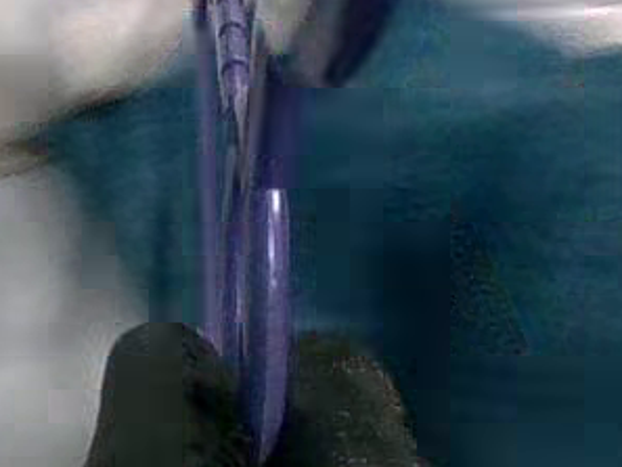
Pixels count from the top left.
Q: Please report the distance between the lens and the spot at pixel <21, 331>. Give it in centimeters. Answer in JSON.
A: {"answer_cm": 23.1}
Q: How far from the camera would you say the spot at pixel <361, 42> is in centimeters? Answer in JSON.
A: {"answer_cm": 6.3}
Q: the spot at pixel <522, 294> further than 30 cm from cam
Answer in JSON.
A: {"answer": false}
